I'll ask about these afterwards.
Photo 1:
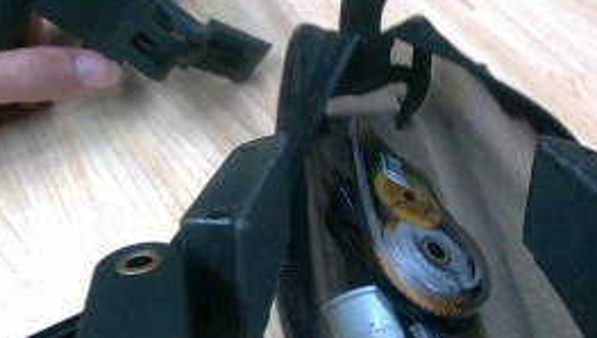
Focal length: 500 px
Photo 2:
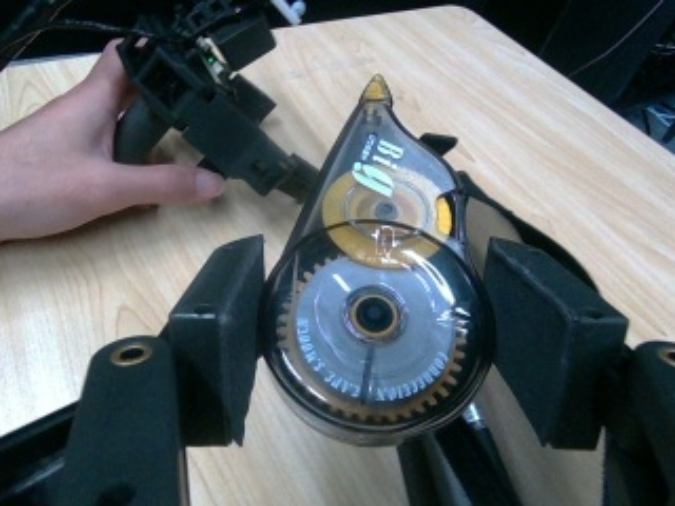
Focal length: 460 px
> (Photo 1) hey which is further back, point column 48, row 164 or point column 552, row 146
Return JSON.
{"result": "point column 48, row 164"}
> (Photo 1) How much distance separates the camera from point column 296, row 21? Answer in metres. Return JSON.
{"result_m": 0.292}
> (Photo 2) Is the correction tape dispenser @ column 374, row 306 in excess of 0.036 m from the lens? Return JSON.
{"result": true}
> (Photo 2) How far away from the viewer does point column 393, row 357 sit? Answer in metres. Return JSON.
{"result_m": 0.085}
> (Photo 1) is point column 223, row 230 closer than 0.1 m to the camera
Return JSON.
{"result": true}
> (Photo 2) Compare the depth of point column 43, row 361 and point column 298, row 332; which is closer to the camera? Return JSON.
{"result": "point column 298, row 332"}
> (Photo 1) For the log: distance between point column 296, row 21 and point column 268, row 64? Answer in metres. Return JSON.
{"result_m": 0.040}
